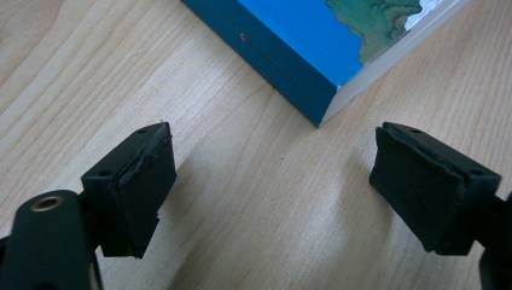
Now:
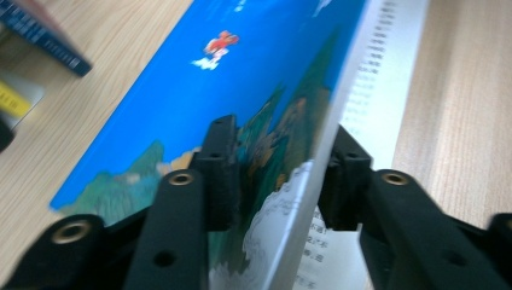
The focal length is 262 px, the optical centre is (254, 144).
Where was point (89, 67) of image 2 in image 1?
out of view
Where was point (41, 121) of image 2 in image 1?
out of view
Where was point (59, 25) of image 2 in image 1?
out of view
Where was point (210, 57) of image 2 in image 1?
out of view
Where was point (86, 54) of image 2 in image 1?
out of view
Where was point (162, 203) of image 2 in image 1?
on the gripper
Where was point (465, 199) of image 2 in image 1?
[504, 131]
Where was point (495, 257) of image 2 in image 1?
on the gripper
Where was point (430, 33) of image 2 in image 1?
out of view
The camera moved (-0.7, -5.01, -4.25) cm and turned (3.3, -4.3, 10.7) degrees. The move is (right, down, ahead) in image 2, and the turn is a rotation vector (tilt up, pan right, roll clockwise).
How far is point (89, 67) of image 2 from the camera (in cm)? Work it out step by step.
In image 1: out of view, so can't triangulate
Depth: about 23.2 cm
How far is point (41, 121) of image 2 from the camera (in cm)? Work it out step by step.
In image 1: out of view, so can't triangulate
Depth: about 21.4 cm
